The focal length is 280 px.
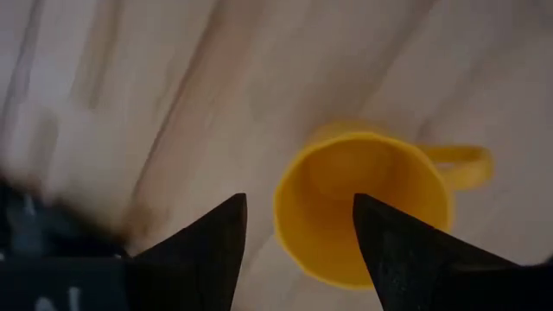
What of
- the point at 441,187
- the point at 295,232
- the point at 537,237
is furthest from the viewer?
the point at 537,237

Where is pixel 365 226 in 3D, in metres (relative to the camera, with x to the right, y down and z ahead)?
(0.029, 0.023, 0.092)

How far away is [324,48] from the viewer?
0.210 m

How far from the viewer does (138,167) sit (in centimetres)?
25.9

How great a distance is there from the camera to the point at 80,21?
9.02 inches

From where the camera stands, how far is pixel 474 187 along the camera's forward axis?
8.84 inches

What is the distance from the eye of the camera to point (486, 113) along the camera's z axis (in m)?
0.207

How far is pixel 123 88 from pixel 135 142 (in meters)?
0.047

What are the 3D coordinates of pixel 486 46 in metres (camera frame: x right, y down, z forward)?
(0.146, -0.078, 0.194)

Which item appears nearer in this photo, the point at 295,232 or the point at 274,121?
the point at 295,232

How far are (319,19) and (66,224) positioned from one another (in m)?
0.296

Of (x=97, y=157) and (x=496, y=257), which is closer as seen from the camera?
(x=496, y=257)

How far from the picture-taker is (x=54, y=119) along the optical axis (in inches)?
10.03

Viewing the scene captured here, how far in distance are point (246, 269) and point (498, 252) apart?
226 mm

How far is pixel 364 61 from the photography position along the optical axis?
0.683 feet

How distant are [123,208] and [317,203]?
19.3 cm

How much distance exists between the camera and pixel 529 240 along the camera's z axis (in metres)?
0.232

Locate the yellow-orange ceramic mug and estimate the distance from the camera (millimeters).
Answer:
(335,211), 216 millimeters
